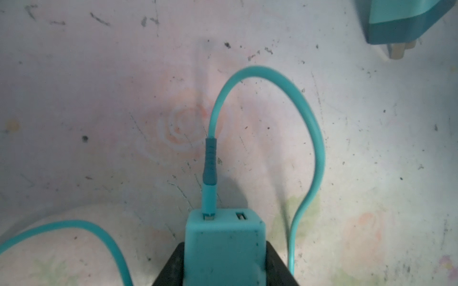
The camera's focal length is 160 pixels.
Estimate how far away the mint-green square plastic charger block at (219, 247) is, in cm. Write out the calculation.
Real size ≈ 3.9 cm
Endpoints: (184, 247), (266, 247)
Size in the image = 266 − 184 = 82 px
Distance = focal length × real size ÷ size in the image = 160 × 3.9 ÷ 82 = 7.6 cm
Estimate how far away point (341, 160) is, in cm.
11.3
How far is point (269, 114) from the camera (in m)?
0.10
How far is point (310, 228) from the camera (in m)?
0.11
